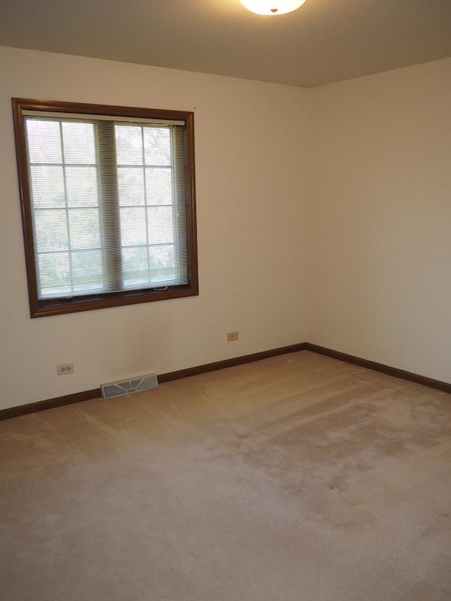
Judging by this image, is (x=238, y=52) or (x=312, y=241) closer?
(x=238, y=52)

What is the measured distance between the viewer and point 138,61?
3886mm

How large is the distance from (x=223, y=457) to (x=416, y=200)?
2.60m

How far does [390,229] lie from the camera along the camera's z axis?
4.42 metres

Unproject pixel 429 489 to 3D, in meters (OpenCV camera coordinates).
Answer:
(1.13, 1.05, 2.81)

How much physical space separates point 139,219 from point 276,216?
1.42 m

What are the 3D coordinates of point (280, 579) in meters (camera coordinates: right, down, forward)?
(0.24, 1.20, 2.18)

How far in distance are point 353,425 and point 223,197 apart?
89.1 inches

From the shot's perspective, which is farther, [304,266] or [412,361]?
[304,266]

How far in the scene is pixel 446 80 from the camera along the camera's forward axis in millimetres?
3834

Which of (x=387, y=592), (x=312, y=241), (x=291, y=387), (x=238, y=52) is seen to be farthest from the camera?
(x=312, y=241)

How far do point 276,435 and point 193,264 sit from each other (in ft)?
5.68

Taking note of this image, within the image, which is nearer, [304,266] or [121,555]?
[121,555]

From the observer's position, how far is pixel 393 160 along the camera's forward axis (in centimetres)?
432

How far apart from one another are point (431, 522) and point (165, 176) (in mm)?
3199

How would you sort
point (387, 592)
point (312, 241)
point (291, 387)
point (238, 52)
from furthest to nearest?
point (312, 241) > point (291, 387) > point (238, 52) > point (387, 592)

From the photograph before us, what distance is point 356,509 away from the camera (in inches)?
104

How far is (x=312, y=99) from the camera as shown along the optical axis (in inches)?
196

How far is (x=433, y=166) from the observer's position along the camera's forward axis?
13.2 ft

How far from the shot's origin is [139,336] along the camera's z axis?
432 centimetres

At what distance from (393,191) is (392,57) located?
1.05 metres

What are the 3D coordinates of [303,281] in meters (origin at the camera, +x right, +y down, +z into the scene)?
(0.81, -0.20, 5.30)

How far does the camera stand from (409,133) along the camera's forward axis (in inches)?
164
